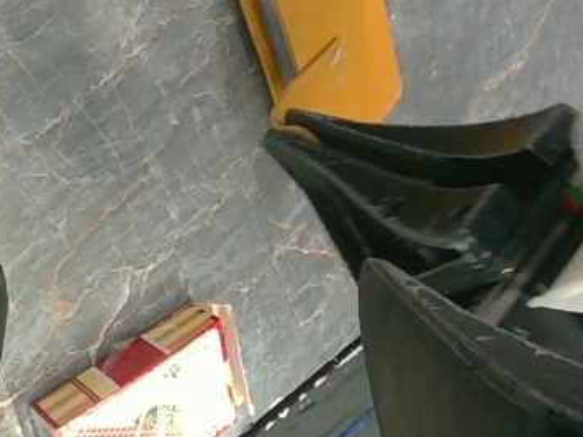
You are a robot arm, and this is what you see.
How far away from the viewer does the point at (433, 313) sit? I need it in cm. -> Estimated at 11.2 centimetres.
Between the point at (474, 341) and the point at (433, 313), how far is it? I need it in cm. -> My estimate is 1.1 centimetres.
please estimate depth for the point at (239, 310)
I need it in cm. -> It's 36.6 centimetres away.
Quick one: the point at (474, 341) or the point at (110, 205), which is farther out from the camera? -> Probably the point at (110, 205).
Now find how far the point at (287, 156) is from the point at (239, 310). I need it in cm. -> 11.0 centimetres or so.
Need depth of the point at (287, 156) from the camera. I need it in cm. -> Close to 28.8 centimetres.
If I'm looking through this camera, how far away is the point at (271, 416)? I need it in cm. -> 41.7 centimetres.
